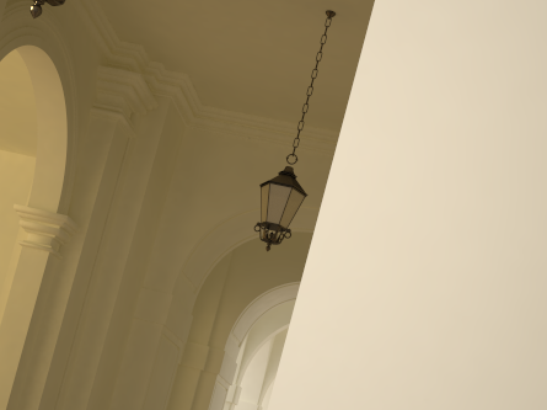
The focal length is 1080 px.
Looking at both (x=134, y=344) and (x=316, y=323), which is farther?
(x=134, y=344)

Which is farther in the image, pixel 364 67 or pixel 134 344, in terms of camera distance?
pixel 134 344

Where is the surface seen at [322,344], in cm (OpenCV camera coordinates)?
(5, 15, 116)

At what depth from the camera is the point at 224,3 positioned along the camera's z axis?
1211 cm

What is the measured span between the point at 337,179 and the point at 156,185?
44.2 feet

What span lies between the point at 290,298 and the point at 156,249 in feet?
19.1

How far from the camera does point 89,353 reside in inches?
535

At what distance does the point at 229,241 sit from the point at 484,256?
14750 millimetres

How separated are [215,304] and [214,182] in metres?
4.52

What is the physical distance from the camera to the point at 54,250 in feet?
42.3

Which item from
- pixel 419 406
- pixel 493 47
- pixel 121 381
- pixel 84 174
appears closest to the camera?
pixel 419 406

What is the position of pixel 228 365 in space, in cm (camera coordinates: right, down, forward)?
(-81, 286, 1945)

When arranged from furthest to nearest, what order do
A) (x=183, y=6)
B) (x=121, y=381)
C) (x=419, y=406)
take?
(x=121, y=381) → (x=183, y=6) → (x=419, y=406)

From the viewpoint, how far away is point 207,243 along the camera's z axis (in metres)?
15.3

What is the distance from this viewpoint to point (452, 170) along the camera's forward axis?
120 centimetres

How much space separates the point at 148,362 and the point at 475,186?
1359cm

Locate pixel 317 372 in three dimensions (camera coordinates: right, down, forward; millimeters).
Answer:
(48, 177, 1150)

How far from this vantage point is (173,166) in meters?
15.2

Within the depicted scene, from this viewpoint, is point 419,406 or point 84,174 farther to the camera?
point 84,174

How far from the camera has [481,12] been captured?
4.10ft

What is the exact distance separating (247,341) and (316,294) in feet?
76.6

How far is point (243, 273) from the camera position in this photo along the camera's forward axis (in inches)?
762

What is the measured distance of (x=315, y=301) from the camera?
3.85 ft
